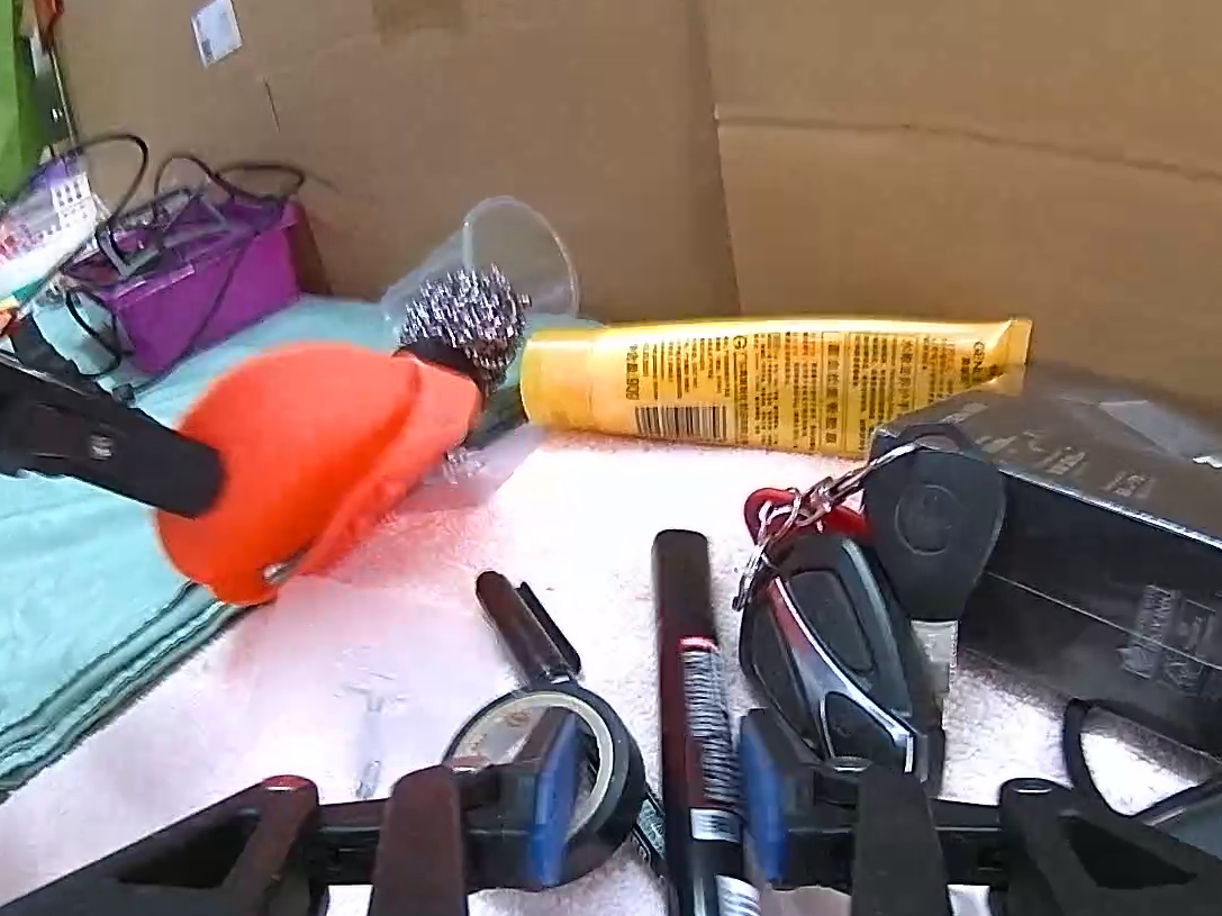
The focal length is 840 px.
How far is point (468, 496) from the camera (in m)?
0.26
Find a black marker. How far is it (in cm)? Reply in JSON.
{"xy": [695, 699], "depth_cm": 15.0}
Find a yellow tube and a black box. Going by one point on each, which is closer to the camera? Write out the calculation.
Yellow tube: pixel (753, 379), depth ~ 25.2 cm
Black box: pixel (1147, 564), depth ~ 13.8 cm
Compare the depths: 13.8 < 25.2
Closer: black box
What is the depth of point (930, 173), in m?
0.23
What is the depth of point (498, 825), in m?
0.09
